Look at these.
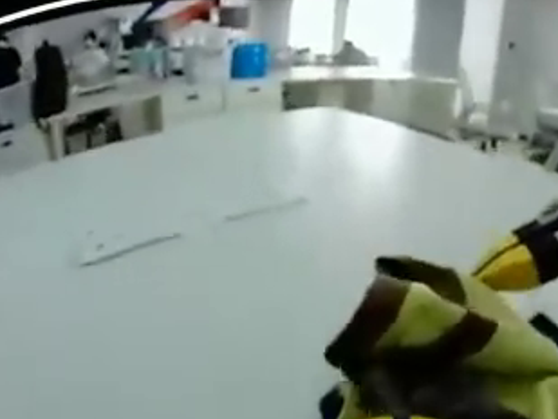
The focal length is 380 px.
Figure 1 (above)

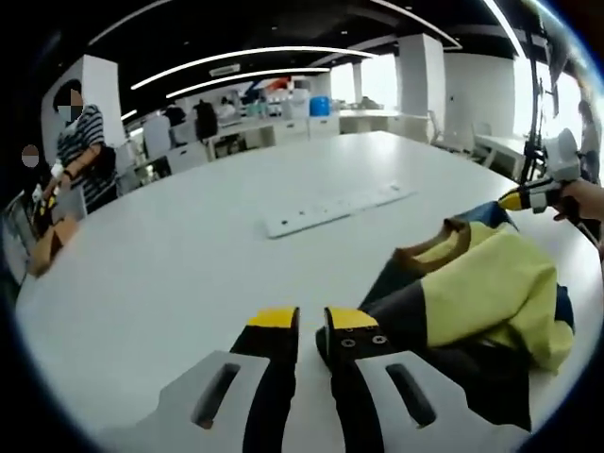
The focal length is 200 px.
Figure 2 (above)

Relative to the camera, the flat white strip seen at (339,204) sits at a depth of 33.7 centimetres.
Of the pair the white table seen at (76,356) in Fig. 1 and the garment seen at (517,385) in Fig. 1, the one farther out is the white table.
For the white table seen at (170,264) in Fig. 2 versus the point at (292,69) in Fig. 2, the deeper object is the point at (292,69) in Fig. 2.
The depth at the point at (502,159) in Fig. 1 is 65.2 centimetres.
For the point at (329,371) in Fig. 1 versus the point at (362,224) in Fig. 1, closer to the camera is the point at (329,371) in Fig. 1.
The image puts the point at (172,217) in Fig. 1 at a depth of 46.4 centimetres.
